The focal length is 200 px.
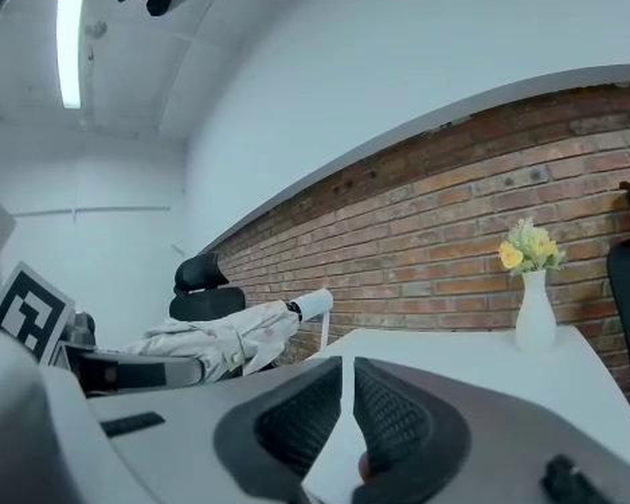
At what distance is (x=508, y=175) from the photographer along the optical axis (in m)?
0.42

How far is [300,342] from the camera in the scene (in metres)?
1.19

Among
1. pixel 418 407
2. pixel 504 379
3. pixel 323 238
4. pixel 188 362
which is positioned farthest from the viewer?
pixel 323 238

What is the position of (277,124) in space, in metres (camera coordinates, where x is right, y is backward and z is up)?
(-0.213, -0.986, 0.669)

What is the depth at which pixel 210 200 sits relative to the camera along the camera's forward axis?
1812mm

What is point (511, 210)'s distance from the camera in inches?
16.83

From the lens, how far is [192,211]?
236.6cm

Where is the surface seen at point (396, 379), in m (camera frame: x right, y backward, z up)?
(0.035, -0.077, -0.057)

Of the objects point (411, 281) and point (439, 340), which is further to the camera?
point (411, 281)

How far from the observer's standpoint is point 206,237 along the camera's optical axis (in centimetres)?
194.7

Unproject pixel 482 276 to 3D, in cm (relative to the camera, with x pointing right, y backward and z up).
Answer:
(51.4, -49.8, -7.3)

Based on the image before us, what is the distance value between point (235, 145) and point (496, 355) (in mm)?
1779

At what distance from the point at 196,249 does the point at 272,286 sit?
1437 millimetres

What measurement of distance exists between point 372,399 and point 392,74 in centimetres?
83.0

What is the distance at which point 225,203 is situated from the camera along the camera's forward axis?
152.6 centimetres

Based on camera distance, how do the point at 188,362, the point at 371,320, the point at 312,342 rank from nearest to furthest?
1. the point at 188,362
2. the point at 371,320
3. the point at 312,342

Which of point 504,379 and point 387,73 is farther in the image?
point 387,73

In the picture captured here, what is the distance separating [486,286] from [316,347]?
2.960 feet

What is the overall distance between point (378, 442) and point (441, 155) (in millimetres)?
759

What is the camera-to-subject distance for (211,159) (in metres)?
1.79

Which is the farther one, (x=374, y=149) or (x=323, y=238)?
(x=323, y=238)

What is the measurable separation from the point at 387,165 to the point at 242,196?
0.94 metres

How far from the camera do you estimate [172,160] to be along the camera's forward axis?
8.807 feet
